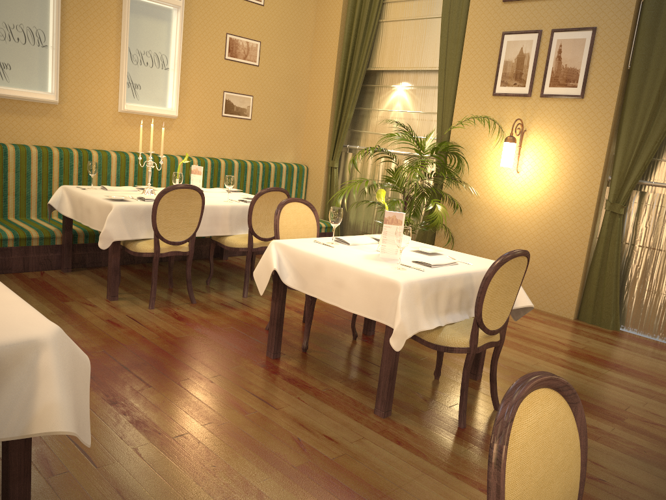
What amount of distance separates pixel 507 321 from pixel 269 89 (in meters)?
5.10

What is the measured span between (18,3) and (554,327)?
18.4 ft

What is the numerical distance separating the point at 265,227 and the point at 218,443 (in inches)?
101

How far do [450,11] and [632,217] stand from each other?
113 inches

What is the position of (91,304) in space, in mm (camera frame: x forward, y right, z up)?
(4282, -1794, -403)

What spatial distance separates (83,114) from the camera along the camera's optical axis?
227 inches

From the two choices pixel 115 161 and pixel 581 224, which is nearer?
pixel 581 224

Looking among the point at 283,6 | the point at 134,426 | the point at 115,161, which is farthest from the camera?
the point at 283,6

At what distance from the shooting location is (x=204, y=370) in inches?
132

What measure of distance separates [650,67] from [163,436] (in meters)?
4.75

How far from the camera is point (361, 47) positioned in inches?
278

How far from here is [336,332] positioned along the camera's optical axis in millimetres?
4285

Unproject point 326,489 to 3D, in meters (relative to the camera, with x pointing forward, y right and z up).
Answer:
(2.34, -0.03, -0.97)

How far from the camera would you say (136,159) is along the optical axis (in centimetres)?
607

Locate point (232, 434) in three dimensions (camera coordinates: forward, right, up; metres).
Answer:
(2.69, -0.47, -0.86)

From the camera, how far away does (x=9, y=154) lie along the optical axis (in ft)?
17.1

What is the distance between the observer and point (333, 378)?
11.3 feet

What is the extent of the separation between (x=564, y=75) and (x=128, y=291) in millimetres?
4319

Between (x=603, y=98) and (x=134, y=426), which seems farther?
(x=603, y=98)

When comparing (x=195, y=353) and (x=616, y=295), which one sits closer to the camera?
(x=195, y=353)

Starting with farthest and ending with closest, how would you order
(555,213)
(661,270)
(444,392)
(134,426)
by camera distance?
(555,213)
(661,270)
(444,392)
(134,426)

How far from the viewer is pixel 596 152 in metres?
5.17

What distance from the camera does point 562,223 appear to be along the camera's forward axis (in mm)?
5424
